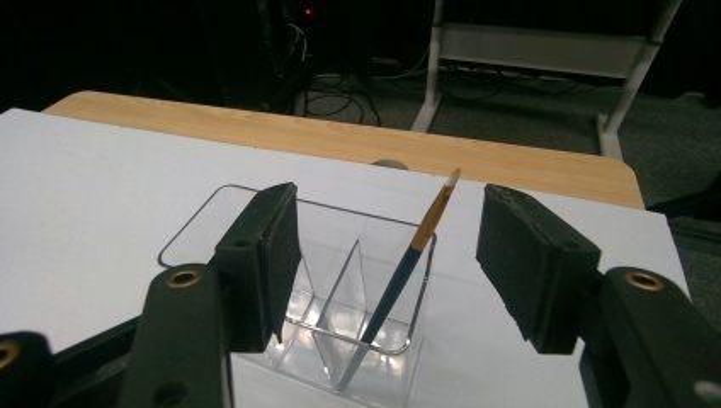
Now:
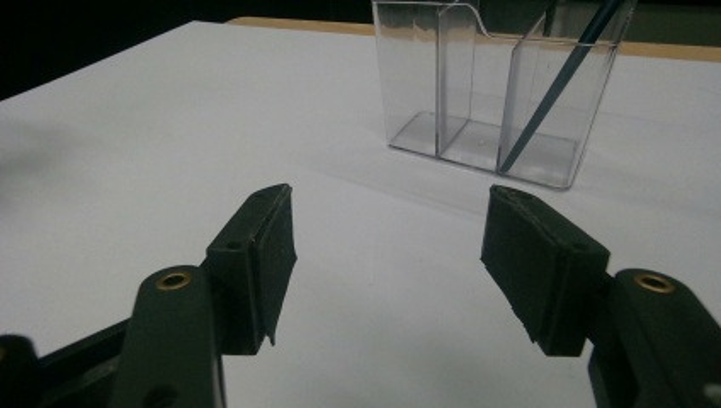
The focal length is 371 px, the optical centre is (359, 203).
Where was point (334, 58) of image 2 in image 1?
[180, 183]
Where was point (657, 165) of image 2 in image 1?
[483, 356]
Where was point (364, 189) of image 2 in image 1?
out of view
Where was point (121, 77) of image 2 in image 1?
out of view
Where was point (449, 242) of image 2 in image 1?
out of view
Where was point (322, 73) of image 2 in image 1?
[164, 212]
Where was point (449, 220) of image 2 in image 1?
out of view
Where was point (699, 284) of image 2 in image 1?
out of view
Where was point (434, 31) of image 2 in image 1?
hidden
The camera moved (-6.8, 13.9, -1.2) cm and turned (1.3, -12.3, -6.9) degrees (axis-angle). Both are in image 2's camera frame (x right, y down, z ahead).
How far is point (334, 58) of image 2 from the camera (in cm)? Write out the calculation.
Same point in image 1: (180, 183)
Lens distortion: small
Corrected for the turn = (180, 183) rotated by (-1.3, 12.3, 6.9) degrees = (273, 177)
Parallax in y = 177 - 58 = 119 px
Pixels from centre = 177 - 203 = -26 px
Depth = (focal length * move down - pixels from centre * move ahead) / parallax = (371 * 13.9 - (-26) * (-1.2)) / 119 = (5156.9 - 31.2) / 119 = 5125.7 / 119 = 43.1 cm
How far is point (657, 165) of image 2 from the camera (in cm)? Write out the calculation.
Same point in image 1: (483, 356)
Lens distortion: small
Corrected for the turn = (483, 356) rotated by (-1.3, 12.3, 6.9) degrees = (559, 402)
Parallax in y = 402 - 165 = 237 px
Pixels from centre = 402 - 203 = 199 px
Depth = (focal length * move down - pixels from centre * move ahead) / parallax = (371 * 13.9 - 199 * (-1.2)) / 237 = (5156.9 - (-238.8)) / 237 = 5395.7 / 237 = 22.8 cm
